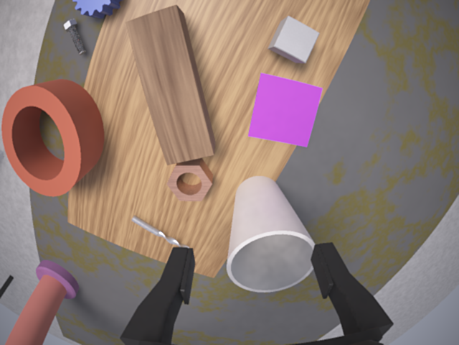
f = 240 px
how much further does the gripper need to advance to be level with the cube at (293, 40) 0.098 m
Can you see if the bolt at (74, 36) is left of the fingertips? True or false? True
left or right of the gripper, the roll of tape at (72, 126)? Left
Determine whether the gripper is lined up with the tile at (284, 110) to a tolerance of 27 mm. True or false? False
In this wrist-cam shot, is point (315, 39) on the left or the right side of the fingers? Right
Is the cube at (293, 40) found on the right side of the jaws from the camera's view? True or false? True
